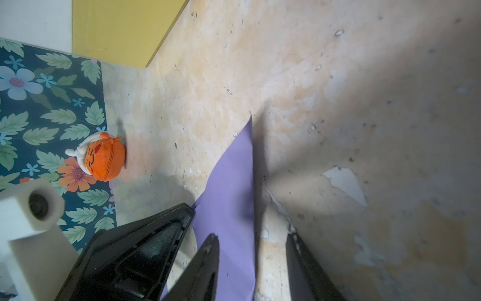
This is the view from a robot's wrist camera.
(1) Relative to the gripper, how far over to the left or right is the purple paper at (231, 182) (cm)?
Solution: It's 1.3 cm left.
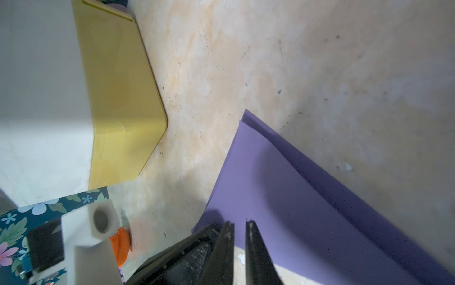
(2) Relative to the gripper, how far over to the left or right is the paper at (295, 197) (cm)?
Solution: It's 3.8 cm right.
